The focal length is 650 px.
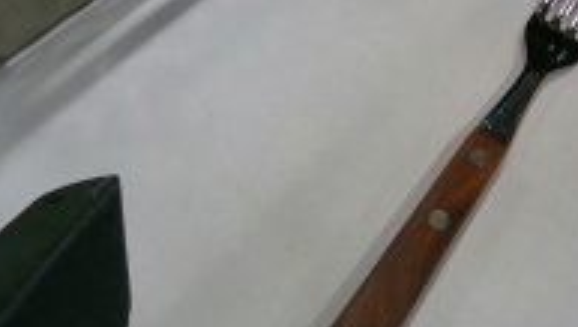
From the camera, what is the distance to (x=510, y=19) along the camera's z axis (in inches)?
9.55

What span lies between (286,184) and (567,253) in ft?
0.299

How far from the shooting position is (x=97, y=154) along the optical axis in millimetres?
201

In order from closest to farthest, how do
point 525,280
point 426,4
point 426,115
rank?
point 525,280
point 426,115
point 426,4

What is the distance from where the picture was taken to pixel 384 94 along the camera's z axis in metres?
0.221

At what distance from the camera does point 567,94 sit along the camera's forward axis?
0.229 m

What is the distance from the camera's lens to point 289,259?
192 millimetres

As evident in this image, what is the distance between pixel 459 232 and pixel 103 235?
0.135 metres

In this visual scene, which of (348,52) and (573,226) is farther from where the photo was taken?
(348,52)

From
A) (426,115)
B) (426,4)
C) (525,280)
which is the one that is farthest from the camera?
(426,4)

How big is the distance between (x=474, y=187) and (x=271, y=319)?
73 mm

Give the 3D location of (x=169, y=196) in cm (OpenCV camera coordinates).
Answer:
(-3.5, 1.0, 19.7)

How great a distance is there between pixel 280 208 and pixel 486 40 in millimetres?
103

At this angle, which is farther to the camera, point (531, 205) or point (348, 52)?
point (348, 52)

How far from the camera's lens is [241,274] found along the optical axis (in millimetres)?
188

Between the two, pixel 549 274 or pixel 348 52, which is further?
pixel 348 52

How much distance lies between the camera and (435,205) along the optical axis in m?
0.192

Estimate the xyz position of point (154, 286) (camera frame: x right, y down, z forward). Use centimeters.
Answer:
(-3.7, 3.4, 18.4)

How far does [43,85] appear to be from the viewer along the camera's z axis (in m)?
0.210

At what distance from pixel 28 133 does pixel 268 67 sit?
79 mm

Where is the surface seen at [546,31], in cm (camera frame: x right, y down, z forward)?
(9.6, -4.9, 23.8)

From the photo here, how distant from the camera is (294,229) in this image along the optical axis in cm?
19.6
